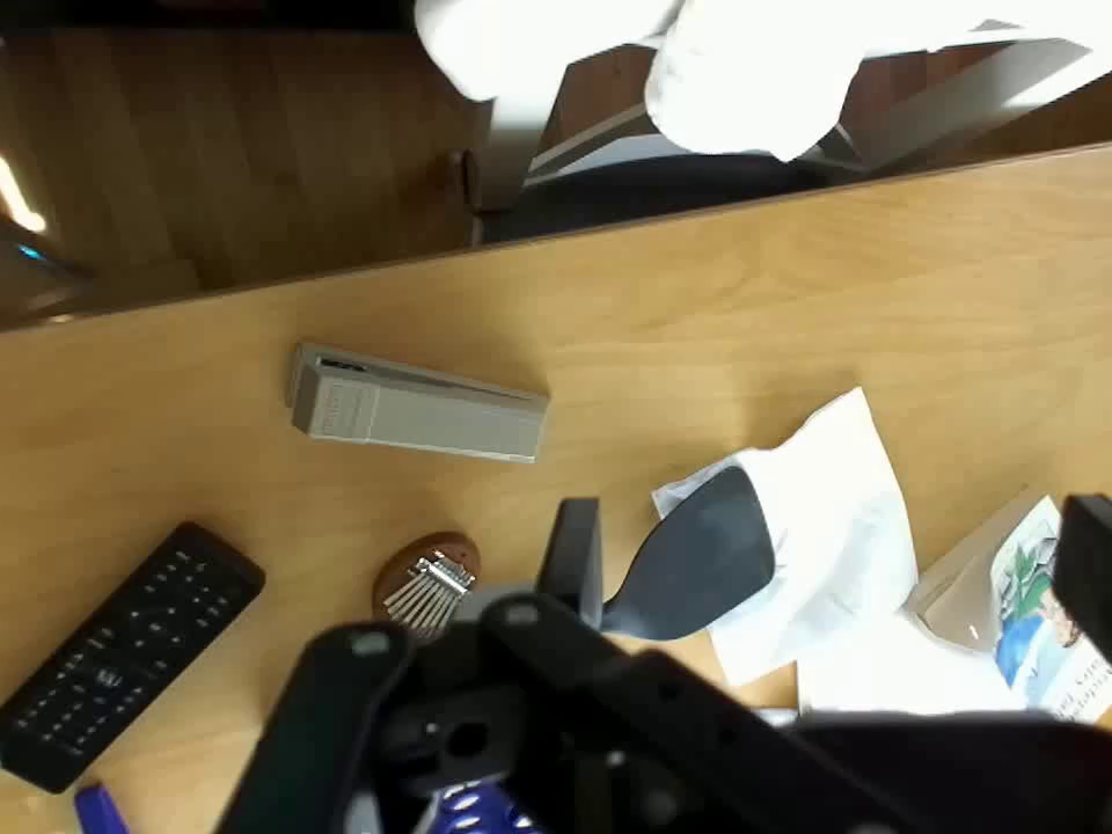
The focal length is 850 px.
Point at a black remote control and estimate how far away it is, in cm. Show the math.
Position in the image: (117, 656)
Endpoints: (8, 772), (232, 546)
Apparent span = sqrt((232 - 8)^2 + (772 - 546)^2) = 318 px
True span ≈ 16.4 cm
Depth = focal length * true span / apparent span = 850 * 16.4 / 318 = 43.8 cm
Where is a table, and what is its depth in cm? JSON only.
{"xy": [690, 320], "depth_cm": 52.1}
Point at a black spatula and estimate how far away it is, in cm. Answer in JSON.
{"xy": [704, 562], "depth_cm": 55.0}
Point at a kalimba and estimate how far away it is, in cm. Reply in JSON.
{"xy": [431, 582], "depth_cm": 49.7}
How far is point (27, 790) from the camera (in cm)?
48.1
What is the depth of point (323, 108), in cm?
108.5
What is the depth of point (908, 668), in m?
0.643
